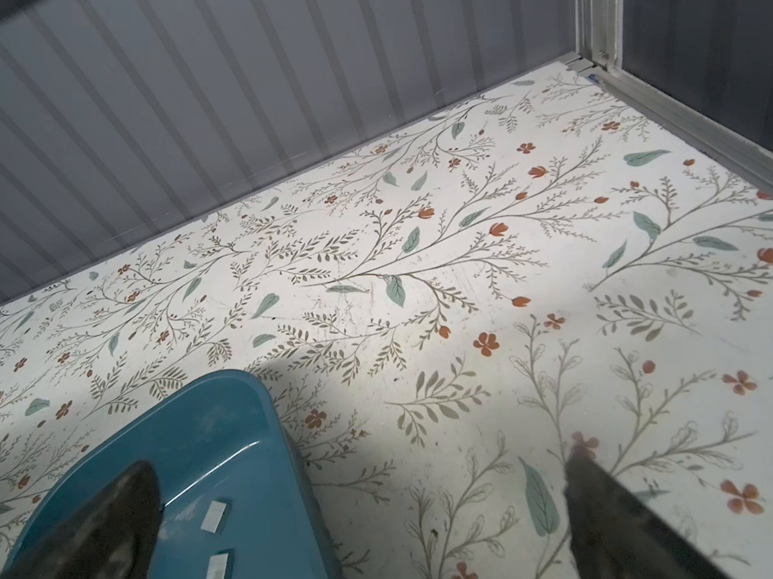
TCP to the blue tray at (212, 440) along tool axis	13 centimeters
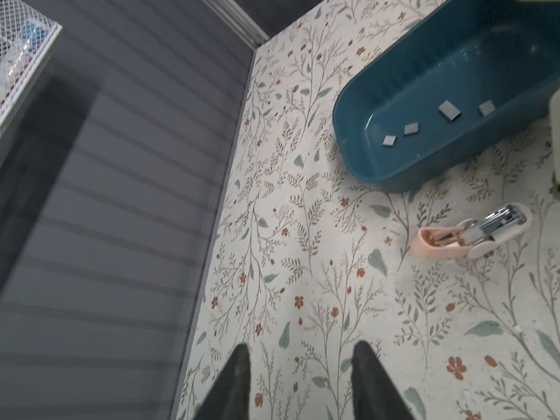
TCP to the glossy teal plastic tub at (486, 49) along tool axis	33 centimeters
